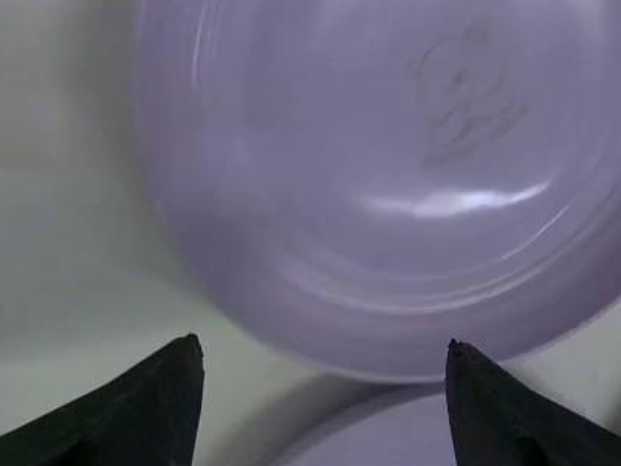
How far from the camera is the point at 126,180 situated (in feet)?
0.62

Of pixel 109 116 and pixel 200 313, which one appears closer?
pixel 109 116

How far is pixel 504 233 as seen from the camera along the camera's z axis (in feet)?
0.73

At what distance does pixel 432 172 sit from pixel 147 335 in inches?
4.50

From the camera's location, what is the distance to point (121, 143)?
0.18m

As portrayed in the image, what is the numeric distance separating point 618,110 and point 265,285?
0.452 ft

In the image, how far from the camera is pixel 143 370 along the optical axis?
12.0cm

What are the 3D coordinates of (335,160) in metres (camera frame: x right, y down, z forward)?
(0.008, -0.023, 0.196)

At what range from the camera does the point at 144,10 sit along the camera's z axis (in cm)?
14.7

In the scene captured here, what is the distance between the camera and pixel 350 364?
0.695ft

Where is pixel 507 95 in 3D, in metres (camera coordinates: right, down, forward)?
(0.065, -0.045, 0.199)

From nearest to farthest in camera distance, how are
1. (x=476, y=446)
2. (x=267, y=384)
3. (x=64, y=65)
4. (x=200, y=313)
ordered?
(x=476, y=446), (x=64, y=65), (x=200, y=313), (x=267, y=384)

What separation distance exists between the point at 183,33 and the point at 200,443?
159 millimetres

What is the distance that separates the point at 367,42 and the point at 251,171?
51 millimetres

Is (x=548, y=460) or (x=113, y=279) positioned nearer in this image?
(x=548, y=460)

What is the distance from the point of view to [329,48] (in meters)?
0.18

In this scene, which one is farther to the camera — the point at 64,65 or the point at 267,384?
the point at 267,384

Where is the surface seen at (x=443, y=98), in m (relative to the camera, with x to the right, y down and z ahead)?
(0.043, -0.043, 0.195)

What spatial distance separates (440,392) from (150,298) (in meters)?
0.12

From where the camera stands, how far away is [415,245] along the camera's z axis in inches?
8.54

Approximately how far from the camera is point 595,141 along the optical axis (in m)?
0.21

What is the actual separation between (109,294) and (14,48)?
7.9cm

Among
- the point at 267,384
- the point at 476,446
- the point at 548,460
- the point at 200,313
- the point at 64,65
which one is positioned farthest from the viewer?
the point at 267,384
